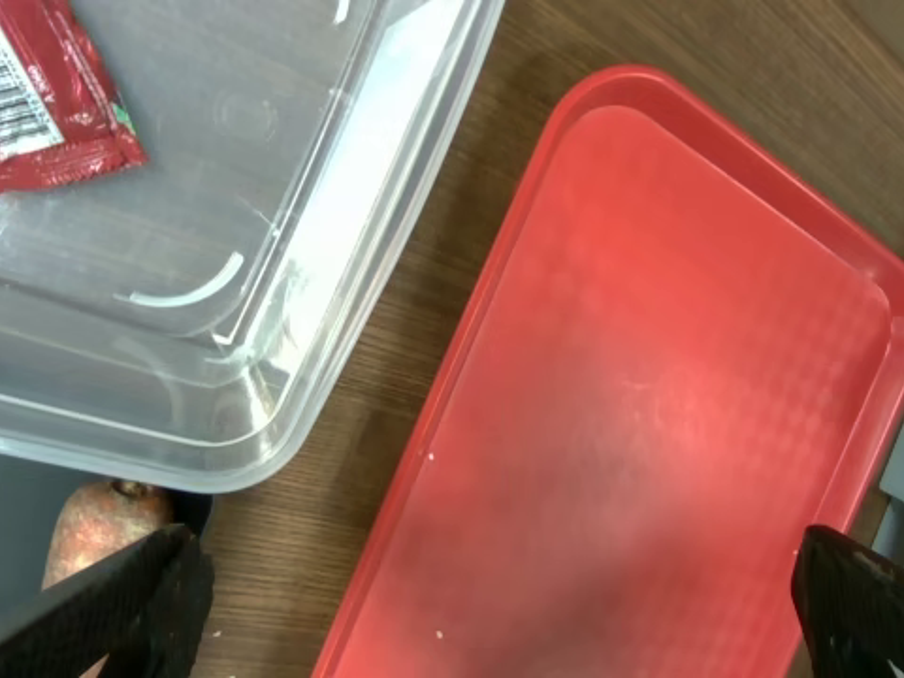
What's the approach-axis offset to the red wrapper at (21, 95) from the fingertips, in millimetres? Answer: 119
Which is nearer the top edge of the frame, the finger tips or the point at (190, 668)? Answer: the finger tips
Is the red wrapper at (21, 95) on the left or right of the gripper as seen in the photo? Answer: left
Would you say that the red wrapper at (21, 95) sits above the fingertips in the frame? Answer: yes
